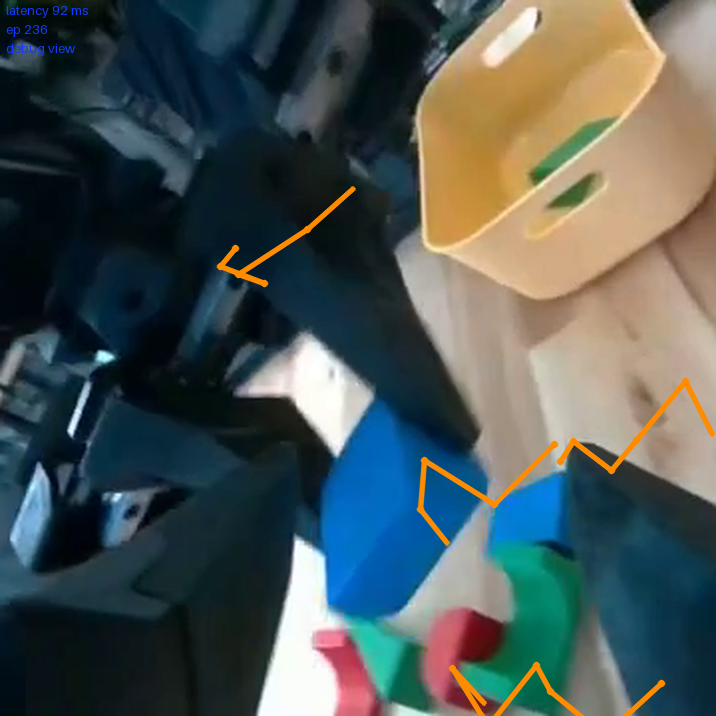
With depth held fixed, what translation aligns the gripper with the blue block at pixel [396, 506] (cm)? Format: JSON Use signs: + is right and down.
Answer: {"right_cm": -0.7, "down_cm": 0.5}
